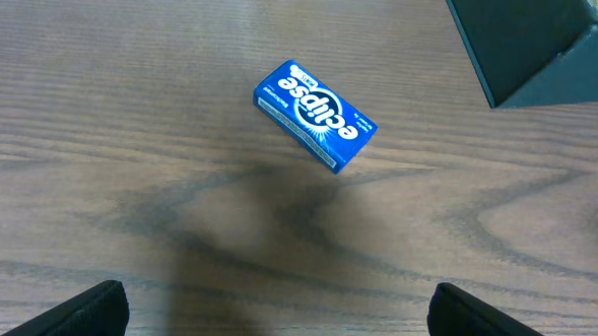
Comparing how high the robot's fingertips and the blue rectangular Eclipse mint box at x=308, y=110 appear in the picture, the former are lower.
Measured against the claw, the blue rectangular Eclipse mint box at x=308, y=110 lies right.
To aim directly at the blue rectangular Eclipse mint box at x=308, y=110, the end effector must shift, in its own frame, up.
